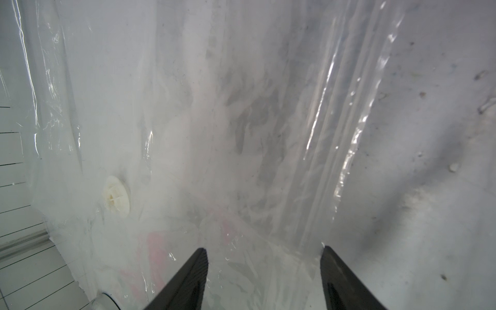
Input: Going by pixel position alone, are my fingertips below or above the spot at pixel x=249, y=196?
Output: below
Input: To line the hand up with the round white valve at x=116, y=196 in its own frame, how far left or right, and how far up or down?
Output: left: 17.7 centimetres and down: 5.7 centimetres
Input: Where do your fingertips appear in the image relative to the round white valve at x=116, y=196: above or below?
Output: below
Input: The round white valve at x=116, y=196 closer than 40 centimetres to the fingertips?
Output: yes
